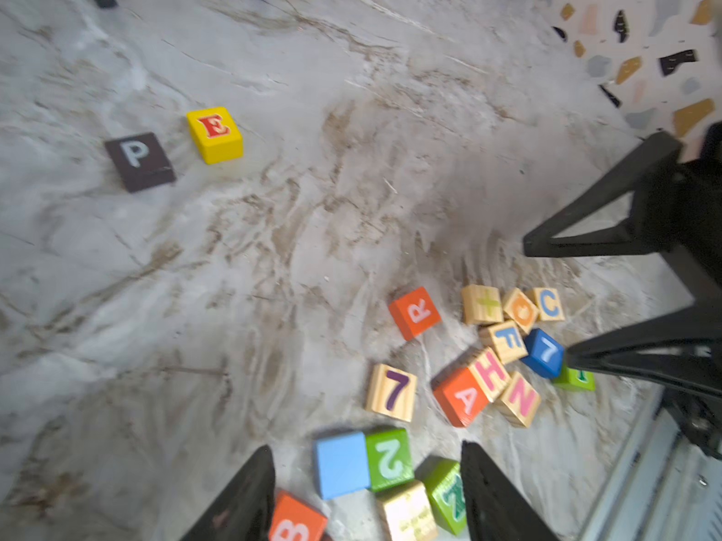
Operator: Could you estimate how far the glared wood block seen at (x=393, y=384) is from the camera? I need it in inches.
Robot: ~8.4 in
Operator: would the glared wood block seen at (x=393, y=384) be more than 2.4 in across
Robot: no
